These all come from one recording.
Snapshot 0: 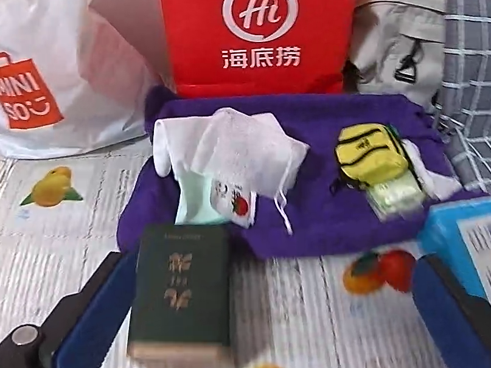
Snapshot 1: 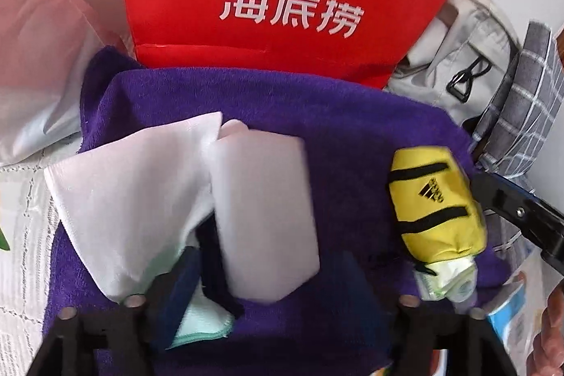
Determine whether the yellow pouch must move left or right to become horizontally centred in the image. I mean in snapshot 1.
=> left
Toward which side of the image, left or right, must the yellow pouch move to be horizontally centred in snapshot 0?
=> left
